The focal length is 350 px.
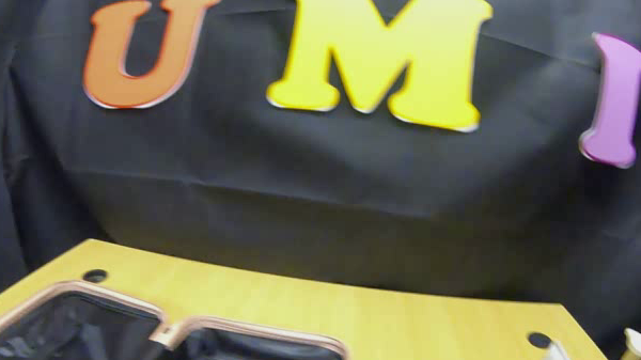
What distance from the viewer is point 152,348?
289 mm

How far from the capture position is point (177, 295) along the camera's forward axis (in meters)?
0.495

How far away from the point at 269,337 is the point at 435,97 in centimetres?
45.0

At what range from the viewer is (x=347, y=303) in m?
0.529

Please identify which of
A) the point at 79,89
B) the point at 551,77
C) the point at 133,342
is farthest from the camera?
the point at 79,89

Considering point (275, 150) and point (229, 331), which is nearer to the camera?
point (229, 331)

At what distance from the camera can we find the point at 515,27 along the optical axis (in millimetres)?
448

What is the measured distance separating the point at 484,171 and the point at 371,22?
0.326 m

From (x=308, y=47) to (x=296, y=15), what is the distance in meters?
0.073

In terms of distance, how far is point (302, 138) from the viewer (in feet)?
1.756

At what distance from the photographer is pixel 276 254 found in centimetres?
59.0

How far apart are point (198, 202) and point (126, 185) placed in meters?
0.167

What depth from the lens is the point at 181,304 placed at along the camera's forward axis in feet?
1.549

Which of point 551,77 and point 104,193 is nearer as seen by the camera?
point 551,77

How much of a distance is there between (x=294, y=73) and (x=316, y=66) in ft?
0.120

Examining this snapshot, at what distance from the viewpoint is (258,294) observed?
20.95 inches

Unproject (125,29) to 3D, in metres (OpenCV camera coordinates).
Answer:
(-0.389, -0.362, 0.536)

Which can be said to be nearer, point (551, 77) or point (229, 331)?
point (229, 331)

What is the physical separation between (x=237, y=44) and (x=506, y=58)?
437 mm

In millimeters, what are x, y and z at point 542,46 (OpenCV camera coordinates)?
(362, -279, 445)

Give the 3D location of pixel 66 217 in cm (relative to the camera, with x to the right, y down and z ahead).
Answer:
(-60.0, 6.7, 63.1)

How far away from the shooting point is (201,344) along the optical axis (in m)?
0.354

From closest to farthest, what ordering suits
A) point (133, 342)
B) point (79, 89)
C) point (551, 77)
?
point (133, 342), point (551, 77), point (79, 89)
